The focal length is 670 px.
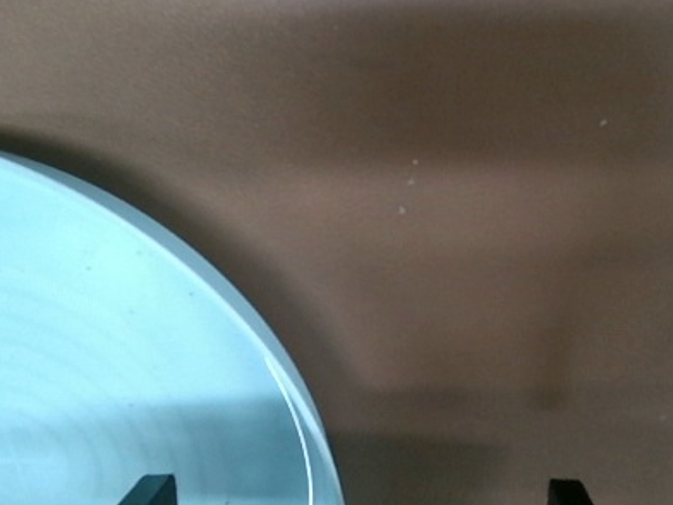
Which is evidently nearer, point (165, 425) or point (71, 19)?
point (71, 19)

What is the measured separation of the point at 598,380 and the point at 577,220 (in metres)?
0.04

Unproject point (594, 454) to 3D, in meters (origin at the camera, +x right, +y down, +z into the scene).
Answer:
(0.064, 0.050, 0.158)

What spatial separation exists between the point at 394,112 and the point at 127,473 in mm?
120

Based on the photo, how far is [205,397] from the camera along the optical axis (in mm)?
169

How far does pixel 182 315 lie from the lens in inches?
6.32

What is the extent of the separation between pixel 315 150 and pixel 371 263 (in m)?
0.03

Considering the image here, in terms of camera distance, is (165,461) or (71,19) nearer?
(71,19)

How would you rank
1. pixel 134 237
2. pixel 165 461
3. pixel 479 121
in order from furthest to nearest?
pixel 165 461 > pixel 134 237 > pixel 479 121

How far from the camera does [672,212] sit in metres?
0.13

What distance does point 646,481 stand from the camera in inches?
6.22

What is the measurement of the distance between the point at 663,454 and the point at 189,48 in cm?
14.3

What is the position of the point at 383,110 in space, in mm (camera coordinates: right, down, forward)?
(10, -29, 136)

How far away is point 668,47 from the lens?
120mm

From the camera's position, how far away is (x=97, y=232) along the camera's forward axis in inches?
6.15

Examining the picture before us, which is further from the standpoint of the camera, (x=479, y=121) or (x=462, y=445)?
(x=462, y=445)

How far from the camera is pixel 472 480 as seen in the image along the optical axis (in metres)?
0.17

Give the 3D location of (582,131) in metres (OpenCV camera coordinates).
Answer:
(0.050, -0.024, 0.130)

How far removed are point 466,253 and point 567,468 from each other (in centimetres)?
6.4

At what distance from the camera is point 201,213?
153 mm

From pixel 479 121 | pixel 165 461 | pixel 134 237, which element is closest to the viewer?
pixel 479 121

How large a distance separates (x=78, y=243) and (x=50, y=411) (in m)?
0.05

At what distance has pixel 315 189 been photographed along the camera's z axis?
0.478 feet
